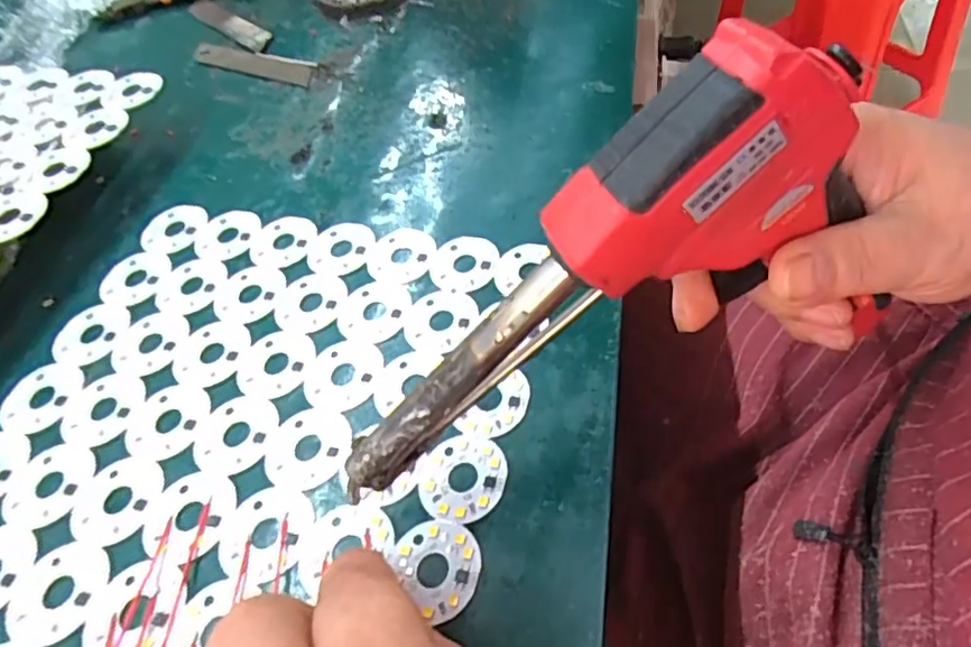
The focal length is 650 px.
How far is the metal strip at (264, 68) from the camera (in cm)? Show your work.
Opposite edges: (195, 53), (317, 76)
True size: about 7.9 cm
Size in pixels = sqrt((317 - 195)^2 + (76 - 53)^2) = 124 px
Distance from the camera = focal length * true size / size in pixels = 650 * 7.9 / 124 = 41.4 cm
